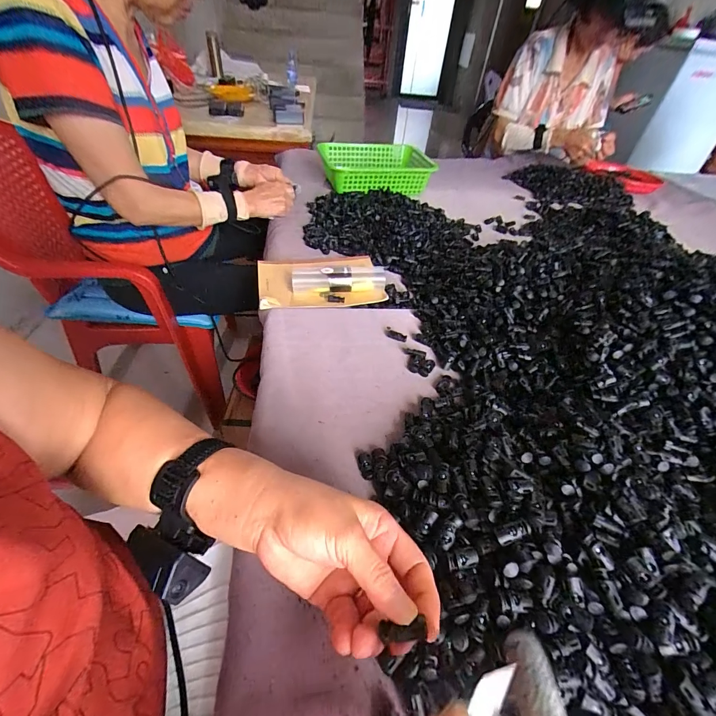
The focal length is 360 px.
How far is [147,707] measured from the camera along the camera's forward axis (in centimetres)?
23.2

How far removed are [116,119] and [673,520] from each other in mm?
867

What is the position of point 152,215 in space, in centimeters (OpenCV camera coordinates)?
(-36.6, -25.3, 63.1)

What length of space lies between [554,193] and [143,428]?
1.237m

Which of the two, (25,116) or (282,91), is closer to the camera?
(25,116)

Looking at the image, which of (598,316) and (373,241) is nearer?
(598,316)

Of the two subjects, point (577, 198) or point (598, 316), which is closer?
point (598, 316)

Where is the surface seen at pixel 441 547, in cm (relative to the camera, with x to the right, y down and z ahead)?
(6.6, 15.0, 28.1)

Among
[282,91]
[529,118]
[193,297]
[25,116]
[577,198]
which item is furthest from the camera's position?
[282,91]

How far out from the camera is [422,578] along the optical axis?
232mm

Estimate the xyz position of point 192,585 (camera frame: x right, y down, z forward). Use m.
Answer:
(-0.117, 0.160, 0.251)

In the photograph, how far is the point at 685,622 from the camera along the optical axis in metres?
0.260

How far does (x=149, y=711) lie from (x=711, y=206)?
66.29 inches

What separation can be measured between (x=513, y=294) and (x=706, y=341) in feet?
0.717

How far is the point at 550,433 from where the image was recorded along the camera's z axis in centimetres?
36.7

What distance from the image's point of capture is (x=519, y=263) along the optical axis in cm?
57.1

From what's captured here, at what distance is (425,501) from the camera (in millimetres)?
317

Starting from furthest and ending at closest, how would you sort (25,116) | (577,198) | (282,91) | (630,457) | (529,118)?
1. (282,91)
2. (529,118)
3. (577,198)
4. (25,116)
5. (630,457)

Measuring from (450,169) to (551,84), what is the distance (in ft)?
1.296

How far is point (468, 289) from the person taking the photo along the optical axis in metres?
0.557

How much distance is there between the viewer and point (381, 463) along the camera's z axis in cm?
36.0

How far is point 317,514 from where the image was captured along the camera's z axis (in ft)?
0.745

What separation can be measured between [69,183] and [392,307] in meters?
0.622
